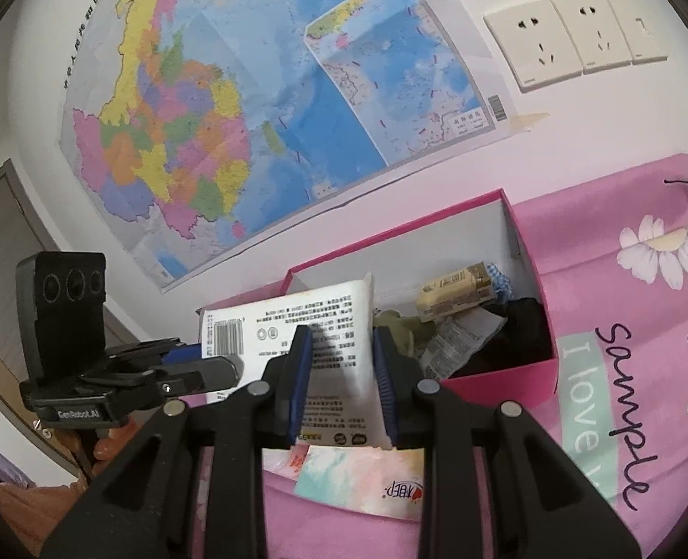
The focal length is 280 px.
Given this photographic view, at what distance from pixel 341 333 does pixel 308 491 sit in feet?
0.54

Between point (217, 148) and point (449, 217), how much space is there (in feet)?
1.07

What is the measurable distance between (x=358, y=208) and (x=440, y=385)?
30.7 cm

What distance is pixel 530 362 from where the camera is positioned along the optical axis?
0.15 m

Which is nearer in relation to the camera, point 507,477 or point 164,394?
point 507,477

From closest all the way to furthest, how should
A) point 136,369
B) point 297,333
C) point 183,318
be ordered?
point 297,333 → point 136,369 → point 183,318

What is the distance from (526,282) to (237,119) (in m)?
0.40

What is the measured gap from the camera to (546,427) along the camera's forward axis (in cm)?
15.6

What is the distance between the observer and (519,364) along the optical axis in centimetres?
16.2

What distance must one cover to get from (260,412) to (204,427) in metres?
0.02

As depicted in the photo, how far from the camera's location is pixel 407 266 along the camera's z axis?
328 millimetres

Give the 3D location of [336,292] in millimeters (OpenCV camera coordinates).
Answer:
(-3, 6, 126)

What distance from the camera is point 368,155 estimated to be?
30.2cm

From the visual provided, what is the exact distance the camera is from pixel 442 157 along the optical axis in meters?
0.28

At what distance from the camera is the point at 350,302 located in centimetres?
12.3

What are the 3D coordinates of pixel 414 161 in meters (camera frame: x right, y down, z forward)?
(0.081, -0.133, 0.292)

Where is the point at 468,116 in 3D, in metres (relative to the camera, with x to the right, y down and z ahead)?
(0.130, -0.167, 0.234)

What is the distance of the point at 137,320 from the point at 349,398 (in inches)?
59.76

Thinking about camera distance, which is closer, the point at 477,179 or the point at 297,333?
the point at 297,333

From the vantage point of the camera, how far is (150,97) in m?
0.30

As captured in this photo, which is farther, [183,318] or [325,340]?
[183,318]

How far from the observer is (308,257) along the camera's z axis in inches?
17.71

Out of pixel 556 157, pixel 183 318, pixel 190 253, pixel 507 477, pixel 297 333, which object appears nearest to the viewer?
pixel 507 477
